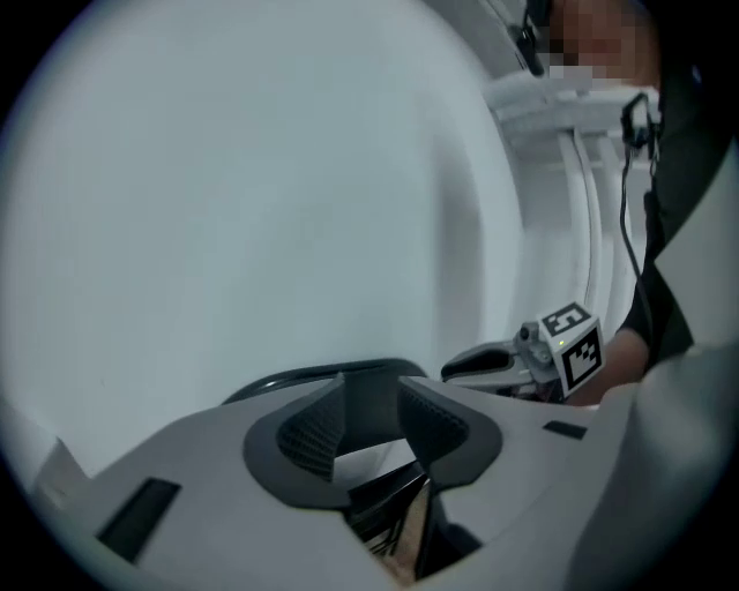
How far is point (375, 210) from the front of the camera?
0.249m

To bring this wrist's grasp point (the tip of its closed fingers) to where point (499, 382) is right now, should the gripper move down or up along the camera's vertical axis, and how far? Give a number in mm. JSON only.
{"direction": "down", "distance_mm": 40}

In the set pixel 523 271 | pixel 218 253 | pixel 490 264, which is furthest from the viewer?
pixel 523 271

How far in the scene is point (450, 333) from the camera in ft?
1.419

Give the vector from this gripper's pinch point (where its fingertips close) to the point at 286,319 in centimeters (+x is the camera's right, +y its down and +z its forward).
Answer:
(-11.5, -2.4, 9.5)

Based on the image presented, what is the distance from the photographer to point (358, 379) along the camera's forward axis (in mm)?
256

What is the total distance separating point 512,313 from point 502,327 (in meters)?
0.154

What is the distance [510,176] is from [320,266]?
102.7cm

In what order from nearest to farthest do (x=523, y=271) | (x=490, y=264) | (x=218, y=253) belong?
(x=218, y=253) → (x=490, y=264) → (x=523, y=271)

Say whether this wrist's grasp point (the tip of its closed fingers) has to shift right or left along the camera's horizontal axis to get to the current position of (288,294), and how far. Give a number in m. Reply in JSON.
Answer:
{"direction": "left", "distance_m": 0.111}

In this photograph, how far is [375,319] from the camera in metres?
0.284

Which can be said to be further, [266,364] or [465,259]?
[465,259]

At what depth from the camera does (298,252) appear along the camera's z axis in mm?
200

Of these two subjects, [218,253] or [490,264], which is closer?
[218,253]

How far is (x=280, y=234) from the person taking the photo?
18.4 cm

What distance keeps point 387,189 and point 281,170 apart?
0.160 m

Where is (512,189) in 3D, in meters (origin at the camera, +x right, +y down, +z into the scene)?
(0.685, -0.518, 0.635)

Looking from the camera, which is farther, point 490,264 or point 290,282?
point 490,264

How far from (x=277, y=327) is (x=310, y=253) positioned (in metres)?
0.101

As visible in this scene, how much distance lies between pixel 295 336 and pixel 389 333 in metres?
0.162

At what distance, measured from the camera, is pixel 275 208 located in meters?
0.175

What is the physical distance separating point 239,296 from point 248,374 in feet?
0.338

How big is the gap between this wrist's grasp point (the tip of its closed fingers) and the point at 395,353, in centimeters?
22.7

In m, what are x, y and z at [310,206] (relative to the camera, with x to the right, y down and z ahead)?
(-0.077, -0.112, 0.196)

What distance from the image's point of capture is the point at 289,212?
0.185m

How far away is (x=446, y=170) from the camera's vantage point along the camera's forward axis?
0.330 m

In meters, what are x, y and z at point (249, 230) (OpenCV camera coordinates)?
(-0.136, -0.073, 0.164)
